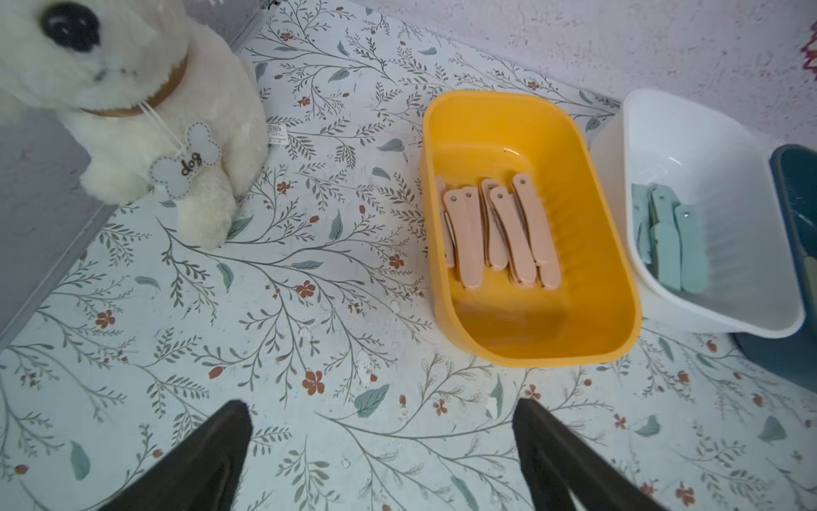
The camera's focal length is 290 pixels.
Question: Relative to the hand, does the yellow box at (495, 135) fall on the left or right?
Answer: right

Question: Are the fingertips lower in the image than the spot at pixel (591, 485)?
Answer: no

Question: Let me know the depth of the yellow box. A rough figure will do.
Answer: 323 millimetres

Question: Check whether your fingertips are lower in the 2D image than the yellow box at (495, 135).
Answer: yes

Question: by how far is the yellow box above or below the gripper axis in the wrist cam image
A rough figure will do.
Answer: up 54 millimetres

